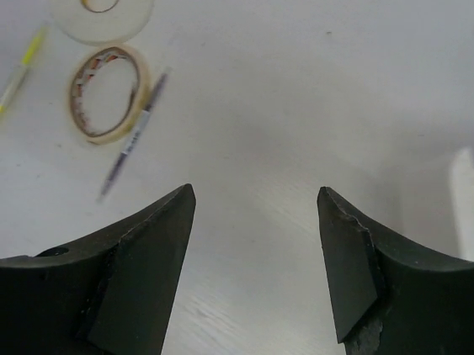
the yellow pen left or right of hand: left
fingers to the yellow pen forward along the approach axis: 19.9 centimetres
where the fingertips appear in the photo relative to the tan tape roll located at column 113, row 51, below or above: below
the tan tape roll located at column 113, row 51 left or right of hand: left
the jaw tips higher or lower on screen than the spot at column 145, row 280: higher
